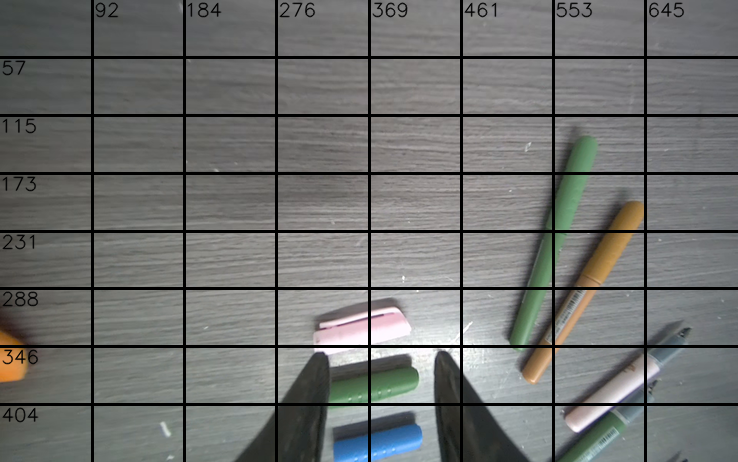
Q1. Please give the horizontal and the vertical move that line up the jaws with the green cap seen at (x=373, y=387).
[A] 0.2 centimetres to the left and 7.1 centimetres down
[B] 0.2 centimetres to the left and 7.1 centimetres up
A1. A

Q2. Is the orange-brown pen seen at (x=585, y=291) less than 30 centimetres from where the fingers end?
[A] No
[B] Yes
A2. B

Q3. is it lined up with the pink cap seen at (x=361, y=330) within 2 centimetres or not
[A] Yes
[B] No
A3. B

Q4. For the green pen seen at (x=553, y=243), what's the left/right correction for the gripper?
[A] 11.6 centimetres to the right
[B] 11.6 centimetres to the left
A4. A

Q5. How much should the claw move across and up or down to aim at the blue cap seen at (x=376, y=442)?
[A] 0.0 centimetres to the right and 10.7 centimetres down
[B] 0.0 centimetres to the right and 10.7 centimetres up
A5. A

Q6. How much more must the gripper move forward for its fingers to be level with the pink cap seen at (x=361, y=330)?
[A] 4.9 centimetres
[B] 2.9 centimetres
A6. A

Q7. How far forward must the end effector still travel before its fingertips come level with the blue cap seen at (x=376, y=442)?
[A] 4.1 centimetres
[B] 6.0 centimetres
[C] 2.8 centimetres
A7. C

